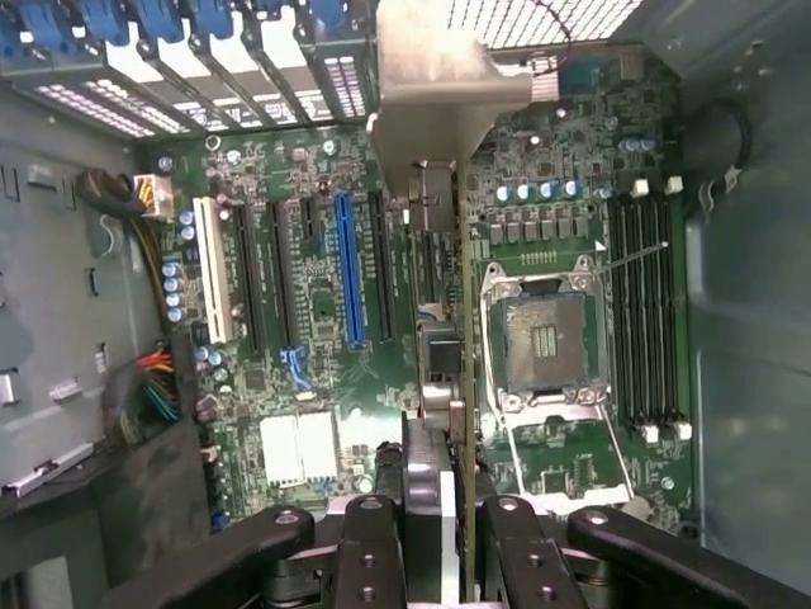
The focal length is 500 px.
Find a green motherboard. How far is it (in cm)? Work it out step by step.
Position in the image: (317, 301)
Edges: (175, 311), (683, 290)
Apparent span = sqrt((683 - 175)**2 + (311 - 290)**2) = 508 px
Actual span ~ 31.2 cm
Depth = focal length * actual span / apparent span = 500 * 31.2 / 508 = 30.7 cm
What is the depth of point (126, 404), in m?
0.25
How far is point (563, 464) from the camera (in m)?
0.32
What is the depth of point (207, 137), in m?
0.30
